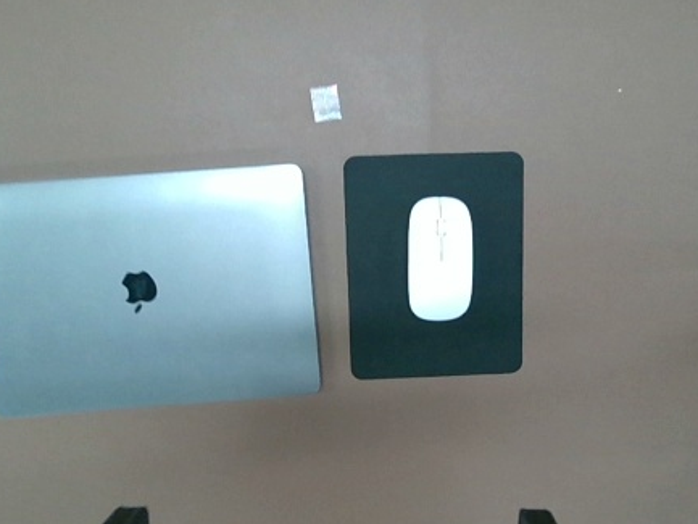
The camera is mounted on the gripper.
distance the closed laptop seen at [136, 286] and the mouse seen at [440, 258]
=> around 27.6 centimetres
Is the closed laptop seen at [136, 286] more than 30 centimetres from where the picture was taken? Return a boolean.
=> true
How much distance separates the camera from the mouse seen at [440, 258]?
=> around 57.3 centimetres
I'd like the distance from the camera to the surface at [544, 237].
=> around 57.3 centimetres
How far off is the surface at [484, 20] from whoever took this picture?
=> around 54.9 centimetres
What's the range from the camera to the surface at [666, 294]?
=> around 58.0 centimetres
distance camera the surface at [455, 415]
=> around 59.3 centimetres
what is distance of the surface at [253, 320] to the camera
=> around 57.0 centimetres
